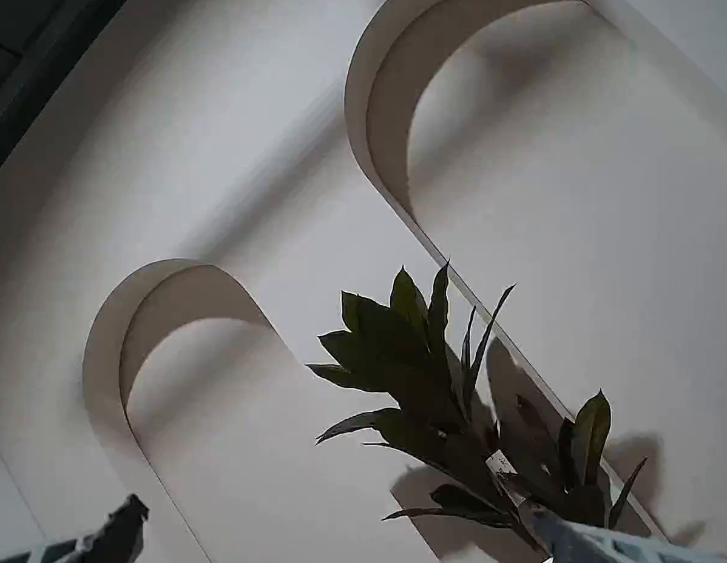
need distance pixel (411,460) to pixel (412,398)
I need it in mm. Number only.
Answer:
358
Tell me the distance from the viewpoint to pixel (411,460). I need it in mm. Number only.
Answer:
1557
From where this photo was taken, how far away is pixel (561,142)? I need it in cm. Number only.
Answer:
168.8
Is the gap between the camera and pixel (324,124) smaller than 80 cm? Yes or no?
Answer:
No.
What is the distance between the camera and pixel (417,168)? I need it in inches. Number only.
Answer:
72.5
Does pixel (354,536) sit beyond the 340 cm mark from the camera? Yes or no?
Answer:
No.
